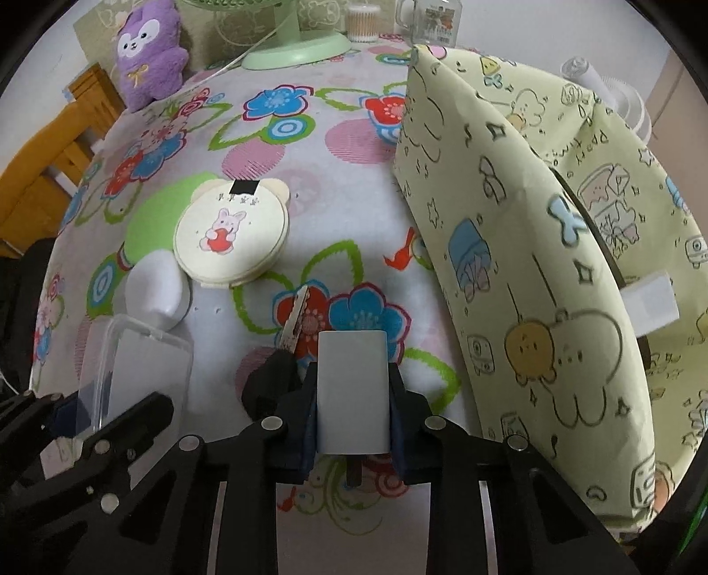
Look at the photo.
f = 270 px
[request] Tell me if the plain white rectangular block at column 352, row 360 would slide into a 1.1 centimetres opening without touching the sides.
[reply] no
